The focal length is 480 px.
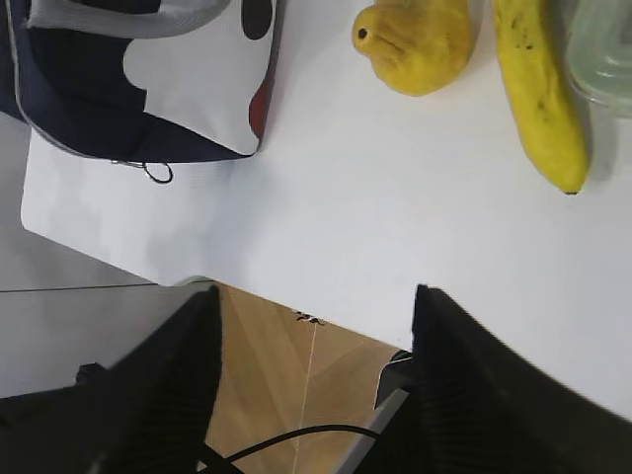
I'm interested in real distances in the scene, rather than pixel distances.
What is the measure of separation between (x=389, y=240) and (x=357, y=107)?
109mm

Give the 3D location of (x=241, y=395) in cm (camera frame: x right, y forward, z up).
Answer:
(-27.0, 171.7, -62.3)

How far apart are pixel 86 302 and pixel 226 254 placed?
3.497 feet

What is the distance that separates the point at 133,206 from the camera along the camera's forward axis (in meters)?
0.571

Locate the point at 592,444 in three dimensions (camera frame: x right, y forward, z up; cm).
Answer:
(3.4, 6.0, -2.8)

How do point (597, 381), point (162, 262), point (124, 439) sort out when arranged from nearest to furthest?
point (124, 439) < point (597, 381) < point (162, 262)

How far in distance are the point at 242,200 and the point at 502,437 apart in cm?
40.4

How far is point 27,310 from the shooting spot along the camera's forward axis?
1.247 meters

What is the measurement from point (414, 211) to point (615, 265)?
0.415 ft

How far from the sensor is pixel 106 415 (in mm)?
69

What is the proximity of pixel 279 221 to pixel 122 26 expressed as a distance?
0.195 meters

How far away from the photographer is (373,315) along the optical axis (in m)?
0.363

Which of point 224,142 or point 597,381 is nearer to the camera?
point 597,381

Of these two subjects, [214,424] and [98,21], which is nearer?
[98,21]

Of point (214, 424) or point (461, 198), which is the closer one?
point (461, 198)

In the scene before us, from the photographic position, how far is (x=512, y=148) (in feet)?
1.008

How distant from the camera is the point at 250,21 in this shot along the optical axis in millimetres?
397

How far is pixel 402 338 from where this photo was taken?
348 mm

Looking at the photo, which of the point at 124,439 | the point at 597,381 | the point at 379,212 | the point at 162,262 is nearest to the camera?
the point at 124,439

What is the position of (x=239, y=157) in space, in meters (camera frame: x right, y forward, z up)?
(-0.071, 0.437, 0.055)

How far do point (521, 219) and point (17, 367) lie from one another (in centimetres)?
138.9

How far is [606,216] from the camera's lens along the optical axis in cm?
27.4

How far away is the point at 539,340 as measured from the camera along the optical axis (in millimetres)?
292
